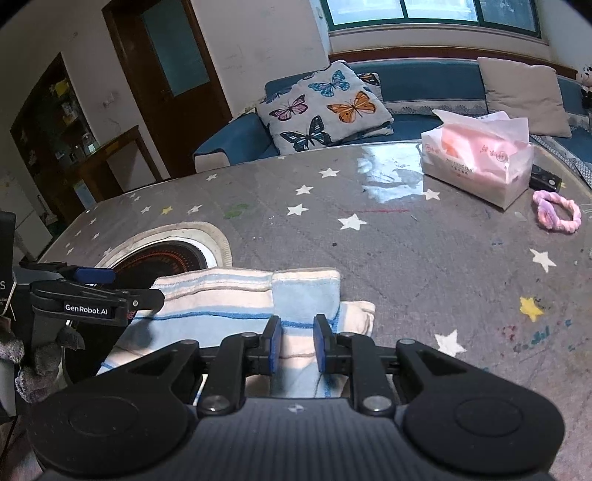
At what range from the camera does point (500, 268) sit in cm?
17.9

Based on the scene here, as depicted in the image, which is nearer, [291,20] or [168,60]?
[291,20]

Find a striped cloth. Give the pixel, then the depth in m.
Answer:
(236, 307), 0.189 m

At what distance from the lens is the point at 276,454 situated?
0.041 metres

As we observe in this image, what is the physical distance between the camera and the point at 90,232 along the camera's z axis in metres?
0.507

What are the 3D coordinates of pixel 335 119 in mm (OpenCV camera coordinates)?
(190, -672, 1218)

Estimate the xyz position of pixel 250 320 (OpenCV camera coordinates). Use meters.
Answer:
(-0.030, 0.042, 0.176)

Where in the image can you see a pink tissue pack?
(477, 158)

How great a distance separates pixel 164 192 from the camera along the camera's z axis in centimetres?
51.5

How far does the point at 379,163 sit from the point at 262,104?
1323 mm

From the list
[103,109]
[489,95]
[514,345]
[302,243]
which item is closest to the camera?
[514,345]

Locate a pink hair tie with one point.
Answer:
(557, 212)

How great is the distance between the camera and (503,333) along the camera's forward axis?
0.466 ft

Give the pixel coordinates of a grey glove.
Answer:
(33, 370)

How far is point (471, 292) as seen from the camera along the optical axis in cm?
17.4

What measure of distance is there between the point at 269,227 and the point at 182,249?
4.61 inches

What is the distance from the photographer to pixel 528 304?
14.8cm

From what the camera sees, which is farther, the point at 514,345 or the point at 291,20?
the point at 291,20

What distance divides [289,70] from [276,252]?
5.822ft

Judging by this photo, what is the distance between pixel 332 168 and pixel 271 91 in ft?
4.918

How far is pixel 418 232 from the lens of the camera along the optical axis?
0.236 m
